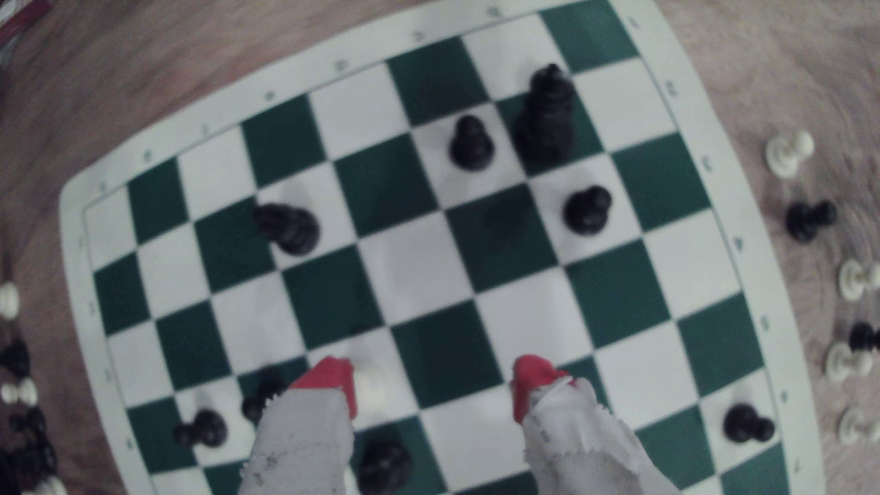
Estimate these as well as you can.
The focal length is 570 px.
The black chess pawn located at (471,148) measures 1.8 cm across.
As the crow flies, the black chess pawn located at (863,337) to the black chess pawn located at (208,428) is 30.5 cm.
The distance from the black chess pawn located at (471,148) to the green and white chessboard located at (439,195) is 2.5 cm.
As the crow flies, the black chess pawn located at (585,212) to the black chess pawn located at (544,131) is 3.4 cm.
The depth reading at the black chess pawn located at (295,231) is 21.1 cm.
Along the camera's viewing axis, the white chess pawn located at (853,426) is 19.8 cm out.
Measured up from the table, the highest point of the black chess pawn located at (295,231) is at 3.8 cm.
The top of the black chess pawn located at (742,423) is 3.0 cm above the table.
